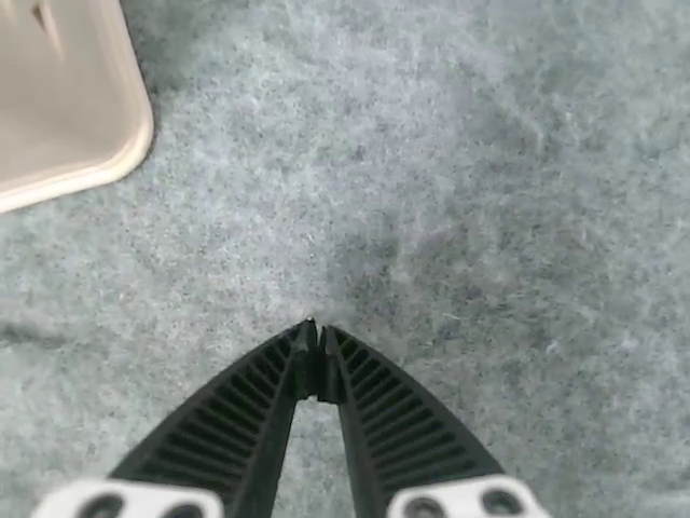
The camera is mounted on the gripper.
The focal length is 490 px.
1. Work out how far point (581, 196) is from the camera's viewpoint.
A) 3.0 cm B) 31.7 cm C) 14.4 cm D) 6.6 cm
C) 14.4 cm
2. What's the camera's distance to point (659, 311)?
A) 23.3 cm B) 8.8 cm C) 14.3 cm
C) 14.3 cm
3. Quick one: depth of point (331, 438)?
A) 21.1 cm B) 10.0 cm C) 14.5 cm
C) 14.5 cm
